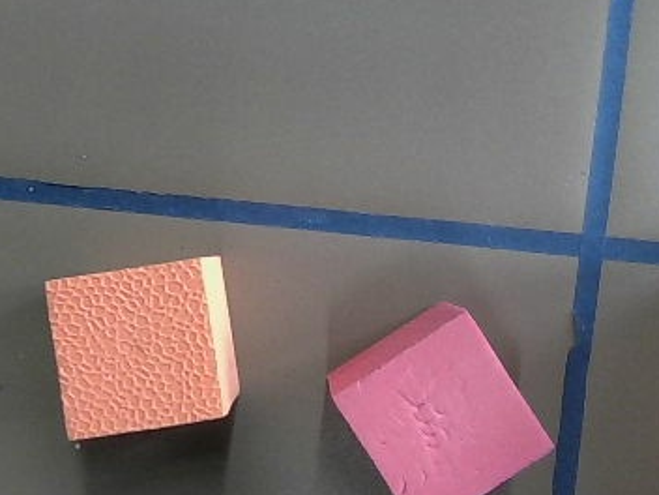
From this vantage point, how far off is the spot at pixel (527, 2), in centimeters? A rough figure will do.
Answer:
38 cm
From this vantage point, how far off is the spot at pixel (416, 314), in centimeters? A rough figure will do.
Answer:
38 cm
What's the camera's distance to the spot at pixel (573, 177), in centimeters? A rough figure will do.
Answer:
38 cm
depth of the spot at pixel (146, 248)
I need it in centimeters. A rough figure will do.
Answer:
37 cm
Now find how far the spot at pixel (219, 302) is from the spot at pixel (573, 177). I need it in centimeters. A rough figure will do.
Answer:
16 cm
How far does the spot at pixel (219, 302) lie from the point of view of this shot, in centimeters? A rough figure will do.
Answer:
35 cm
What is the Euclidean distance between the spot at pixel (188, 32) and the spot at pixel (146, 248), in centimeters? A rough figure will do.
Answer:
9 cm
